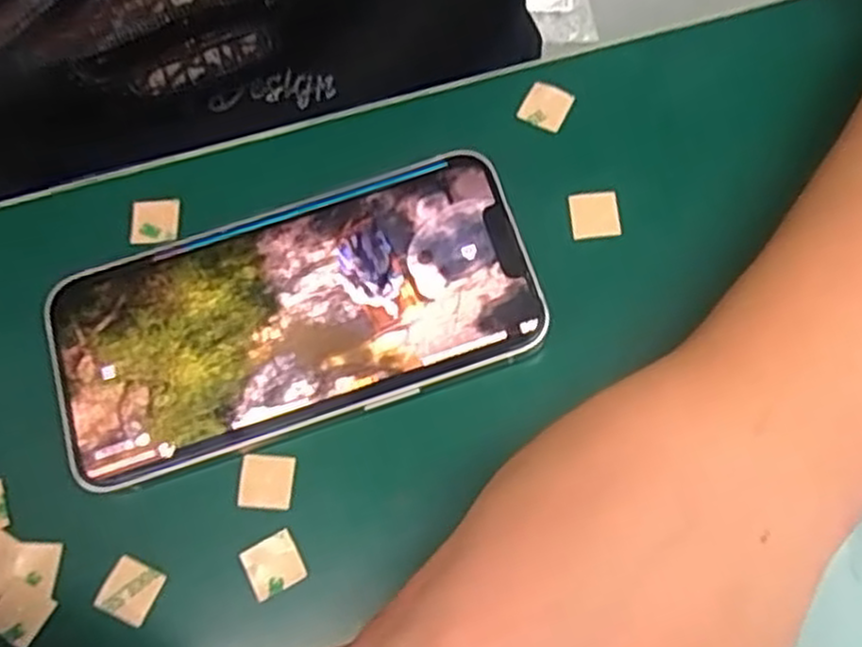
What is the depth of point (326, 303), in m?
0.227
